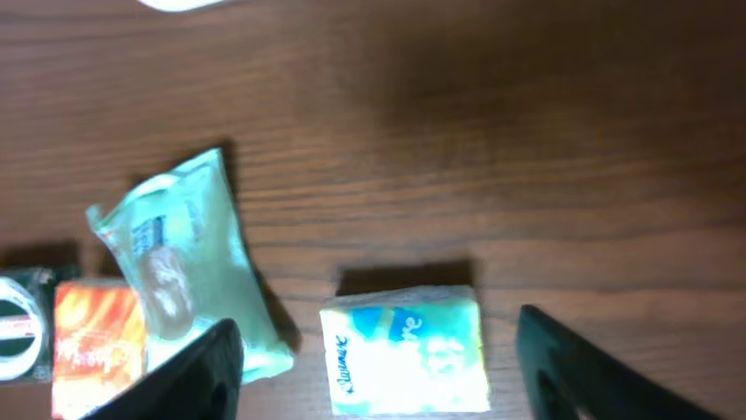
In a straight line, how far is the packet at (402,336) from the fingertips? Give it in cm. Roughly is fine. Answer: 8
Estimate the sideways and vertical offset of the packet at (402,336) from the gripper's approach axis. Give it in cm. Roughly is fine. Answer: right by 1, then down by 5
